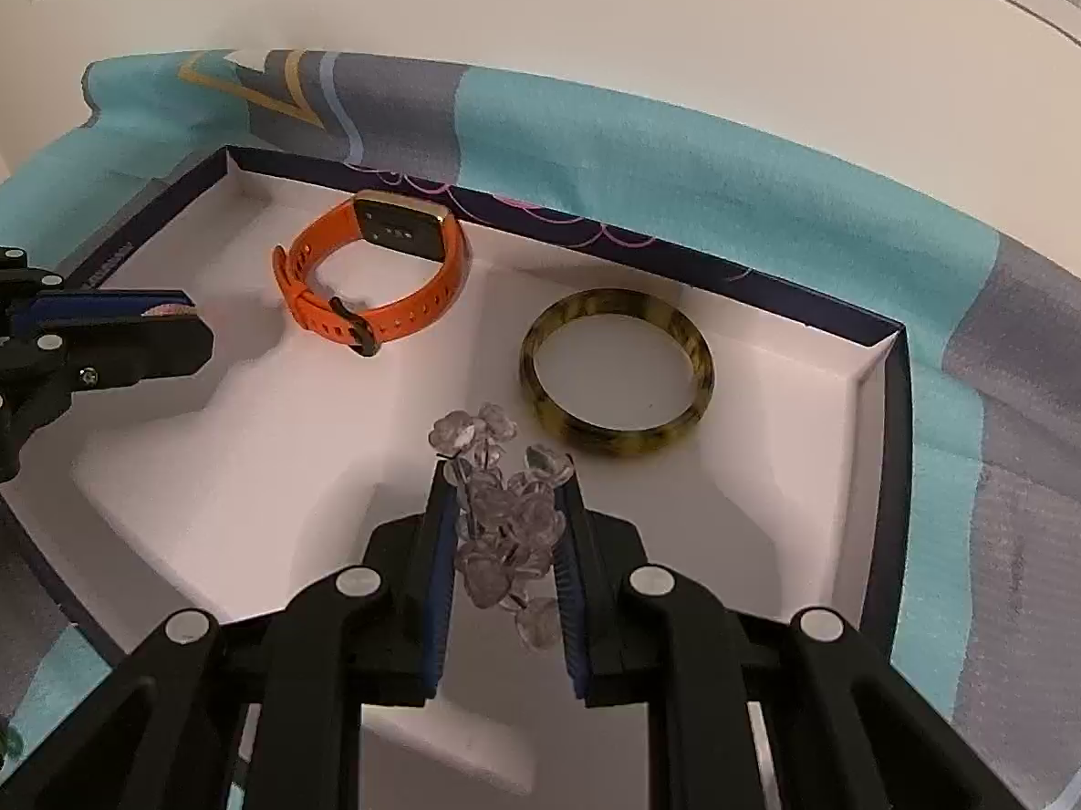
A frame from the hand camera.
I'm curious how wide the orange watch is. Report lengths in inches. Answer: around 2.6 in
